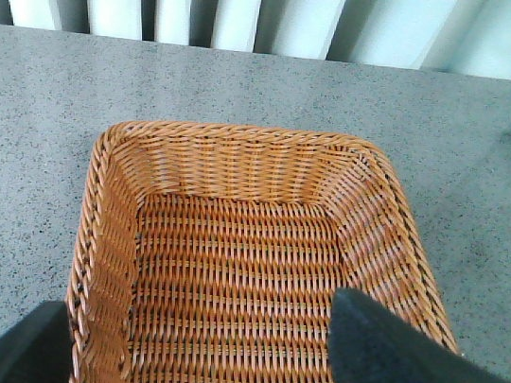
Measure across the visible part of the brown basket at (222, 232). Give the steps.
Physical span ≈ 24.2 cm
Edge pixels: (70, 286), (438, 298)
Span in pixels = √((438 - 70)² + (298 - 286)²) = 368 px
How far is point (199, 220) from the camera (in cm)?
39.8
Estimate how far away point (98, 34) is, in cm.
56.8
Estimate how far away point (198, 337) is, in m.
0.336
